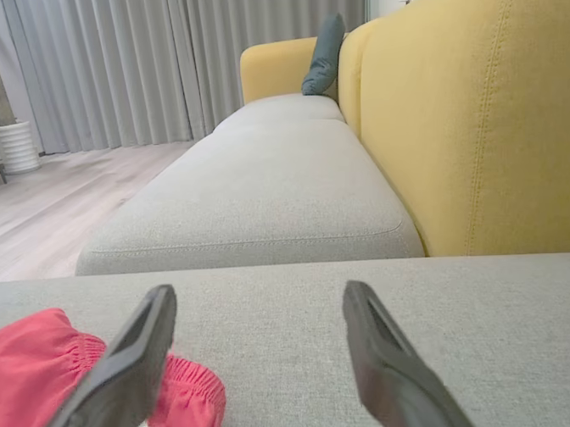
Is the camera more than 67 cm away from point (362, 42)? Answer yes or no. yes
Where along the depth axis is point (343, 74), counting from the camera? 203 cm.
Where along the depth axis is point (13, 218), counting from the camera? Somewhere near 208 cm.
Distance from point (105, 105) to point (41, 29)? It comes to 79 cm.
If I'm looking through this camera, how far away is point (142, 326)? 9 cm.
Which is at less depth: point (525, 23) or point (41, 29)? Looks like point (525, 23).
